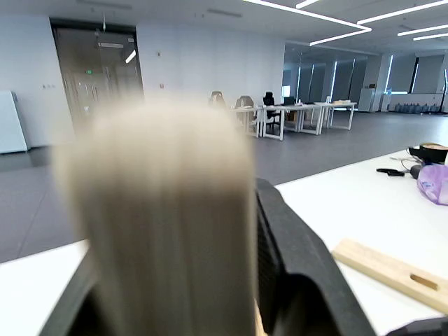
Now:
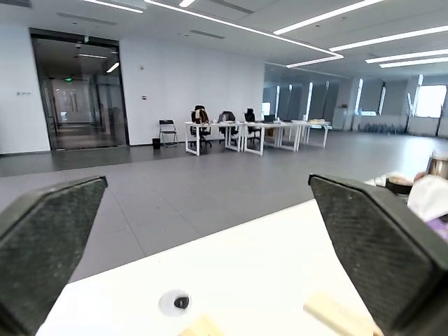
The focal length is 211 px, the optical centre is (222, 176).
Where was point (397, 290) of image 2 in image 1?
on the gripper
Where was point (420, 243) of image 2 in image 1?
on the gripper
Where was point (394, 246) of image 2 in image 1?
on the gripper
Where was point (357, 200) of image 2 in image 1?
on the gripper
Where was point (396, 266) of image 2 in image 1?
on the gripper
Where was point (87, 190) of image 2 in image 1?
on the gripper
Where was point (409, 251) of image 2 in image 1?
on the gripper
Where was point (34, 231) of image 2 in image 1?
on the gripper
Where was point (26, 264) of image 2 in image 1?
on the gripper
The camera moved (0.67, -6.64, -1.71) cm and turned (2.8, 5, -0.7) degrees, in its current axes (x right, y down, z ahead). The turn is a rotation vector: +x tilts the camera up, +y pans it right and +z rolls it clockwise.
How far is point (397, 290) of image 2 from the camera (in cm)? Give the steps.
In image 1: it moves with the camera, so can't triangulate
Depth by eye ≈ 5.3 cm
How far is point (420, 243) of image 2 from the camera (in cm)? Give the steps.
In image 1: it moves with the camera, so can't triangulate
Depth by eye ≈ 4.9 cm
